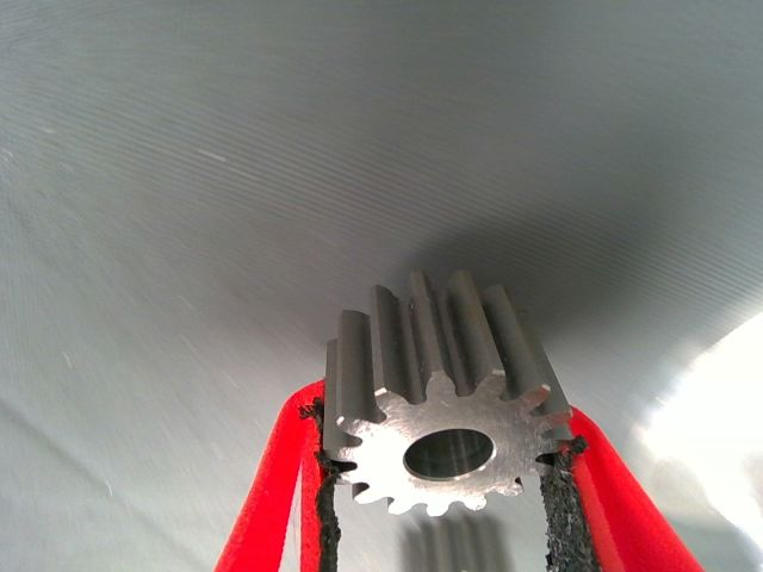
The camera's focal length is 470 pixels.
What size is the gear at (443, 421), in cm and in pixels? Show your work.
Physical size ≈ 4.6 cm
Edge pixels: (384, 289), (482, 506)
Size in the image = sqrt((482 - 384)^2 + (506 - 289)^2) = 238 px
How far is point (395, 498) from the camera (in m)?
0.084
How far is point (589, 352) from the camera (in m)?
0.115
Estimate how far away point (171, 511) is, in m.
0.157
